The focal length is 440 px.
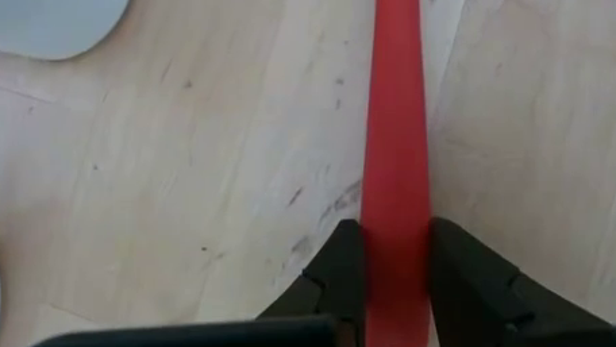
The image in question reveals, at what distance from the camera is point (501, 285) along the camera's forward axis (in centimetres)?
6.7

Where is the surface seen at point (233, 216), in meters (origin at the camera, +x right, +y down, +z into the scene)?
(-0.016, 0.010, 0.100)

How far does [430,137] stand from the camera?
0.292 feet

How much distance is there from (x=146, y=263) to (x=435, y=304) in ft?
0.216

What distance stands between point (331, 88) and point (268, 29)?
0.019m

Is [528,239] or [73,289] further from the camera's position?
[73,289]

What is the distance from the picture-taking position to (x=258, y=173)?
9.8cm

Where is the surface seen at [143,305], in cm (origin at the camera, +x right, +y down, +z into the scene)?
(-3.8, 3.1, 10.7)

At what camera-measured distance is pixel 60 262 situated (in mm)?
110

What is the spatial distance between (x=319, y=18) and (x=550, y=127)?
0.053 meters

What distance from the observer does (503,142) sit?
0.086 metres

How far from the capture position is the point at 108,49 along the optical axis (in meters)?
0.103

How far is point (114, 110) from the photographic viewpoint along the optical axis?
104 millimetres

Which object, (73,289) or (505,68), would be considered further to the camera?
(73,289)

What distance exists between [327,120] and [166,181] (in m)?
0.039

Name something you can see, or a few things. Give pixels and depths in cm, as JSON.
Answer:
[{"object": "red spatula", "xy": [396, 128], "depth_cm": 8.5}]

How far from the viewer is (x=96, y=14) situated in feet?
0.340
